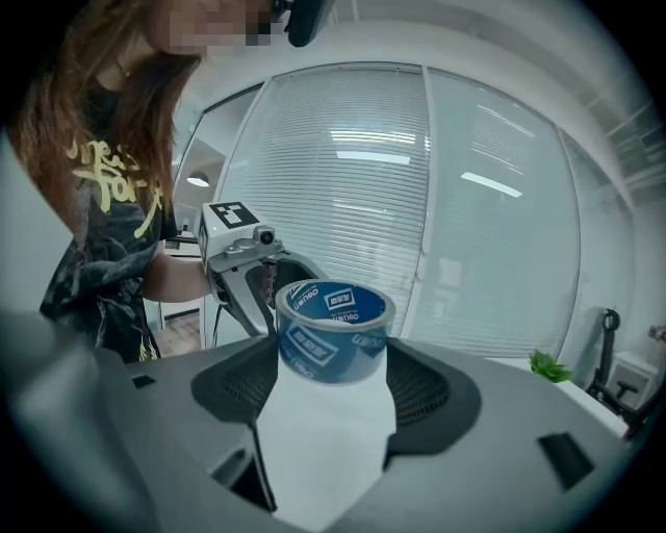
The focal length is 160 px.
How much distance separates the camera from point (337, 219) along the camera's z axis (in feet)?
1.995

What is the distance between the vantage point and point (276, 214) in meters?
0.677

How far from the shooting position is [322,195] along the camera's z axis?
24.53 inches

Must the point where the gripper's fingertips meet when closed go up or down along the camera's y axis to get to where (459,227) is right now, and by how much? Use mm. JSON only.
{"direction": "up", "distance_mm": 193}

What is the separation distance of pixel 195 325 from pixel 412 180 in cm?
247.7

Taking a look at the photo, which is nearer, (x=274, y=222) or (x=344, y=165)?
(x=344, y=165)

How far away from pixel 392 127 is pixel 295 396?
1.361m

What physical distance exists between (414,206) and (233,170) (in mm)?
979

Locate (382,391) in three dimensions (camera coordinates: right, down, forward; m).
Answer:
(0.194, 0.510, 0.513)

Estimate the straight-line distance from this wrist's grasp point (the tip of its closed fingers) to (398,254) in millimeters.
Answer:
516

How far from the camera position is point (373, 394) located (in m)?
0.526

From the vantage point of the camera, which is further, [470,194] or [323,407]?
[323,407]

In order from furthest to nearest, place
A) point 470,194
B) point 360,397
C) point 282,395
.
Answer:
point 282,395, point 360,397, point 470,194

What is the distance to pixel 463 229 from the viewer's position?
49.0cm

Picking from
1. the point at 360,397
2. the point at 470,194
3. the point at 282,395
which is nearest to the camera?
the point at 470,194

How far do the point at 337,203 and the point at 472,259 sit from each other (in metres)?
0.575

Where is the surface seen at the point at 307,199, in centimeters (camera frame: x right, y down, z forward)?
(-11.3, -27.9, 63.9)

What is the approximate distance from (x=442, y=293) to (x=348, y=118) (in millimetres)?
877

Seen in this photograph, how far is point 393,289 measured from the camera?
1.830 feet

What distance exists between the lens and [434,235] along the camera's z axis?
0.516m

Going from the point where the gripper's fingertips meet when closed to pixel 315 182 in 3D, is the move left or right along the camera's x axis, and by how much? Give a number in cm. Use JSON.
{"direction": "left", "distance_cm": 7.1}

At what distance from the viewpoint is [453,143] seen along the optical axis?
47.8 cm

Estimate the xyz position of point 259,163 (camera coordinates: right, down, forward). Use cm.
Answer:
(-39.4, -53.4, 70.6)

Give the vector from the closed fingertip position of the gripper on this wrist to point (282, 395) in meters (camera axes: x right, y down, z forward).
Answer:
(-0.265, 0.637, 0.561)

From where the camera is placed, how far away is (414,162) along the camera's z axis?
52.7 cm

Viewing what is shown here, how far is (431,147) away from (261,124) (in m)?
0.940
